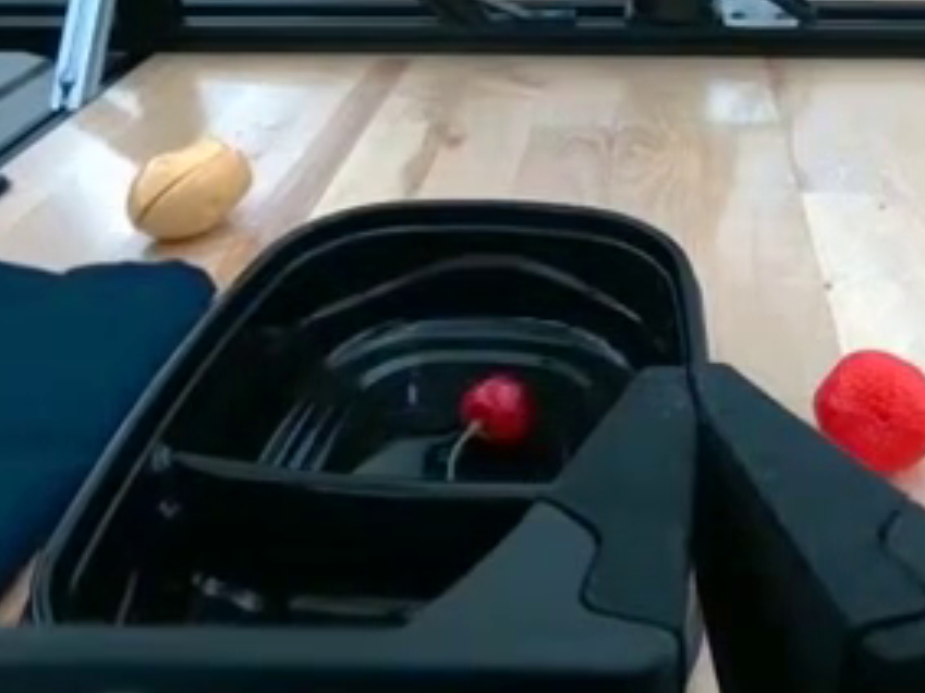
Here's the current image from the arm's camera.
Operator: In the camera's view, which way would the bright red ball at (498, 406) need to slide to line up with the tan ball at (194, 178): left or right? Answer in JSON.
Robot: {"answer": "left"}
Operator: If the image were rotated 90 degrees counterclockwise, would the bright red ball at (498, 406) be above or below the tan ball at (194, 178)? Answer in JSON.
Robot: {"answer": "above"}
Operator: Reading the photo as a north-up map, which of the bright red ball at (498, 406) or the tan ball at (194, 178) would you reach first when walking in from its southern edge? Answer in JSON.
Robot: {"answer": "the bright red ball"}
